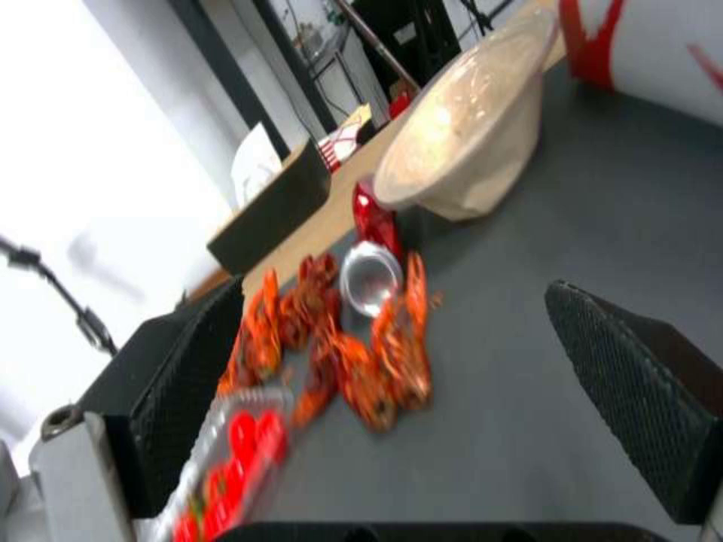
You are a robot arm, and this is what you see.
Question: Looking at this photo, what's the depth of point (446, 223)?
[a] 0.221 m [b] 0.356 m [c] 0.572 m
Answer: [b]

Question: How far is point (360, 167) to point (639, 413)?
[a] 0.610 m [b] 1.092 m
Answer: [a]

Question: Is point (639, 413) in excess of 0.15 m from the lens?
[a] Yes [b] No
Answer: [b]

Question: distance point (187, 397) and point (154, 389)
(Unit: meters)
Answer: 0.011 m.

Question: What depth would a depth sensor at the camera report for point (190, 431)?
[a] 0.085 m [b] 0.045 m [c] 0.023 m [d] 0.012 m
Answer: [a]

Question: Which one's nearer, point (154, 389) or point (360, 167)?
[a] point (360, 167) [b] point (154, 389)
Answer: [b]

